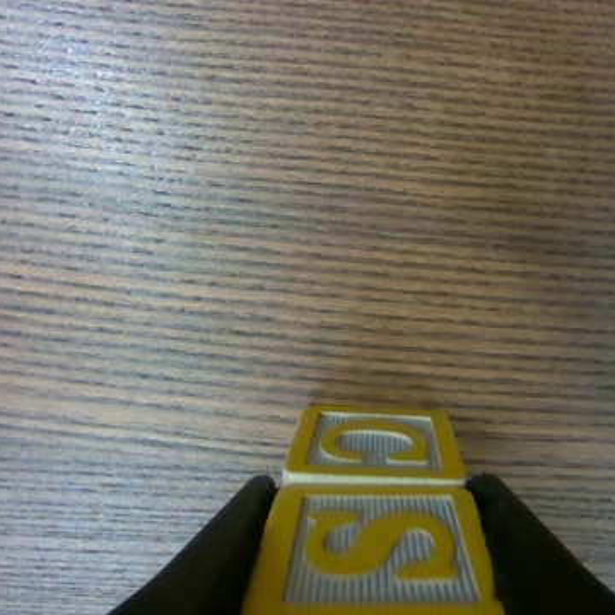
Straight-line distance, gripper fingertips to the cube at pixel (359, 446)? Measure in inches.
0.4 inches in a straight line.

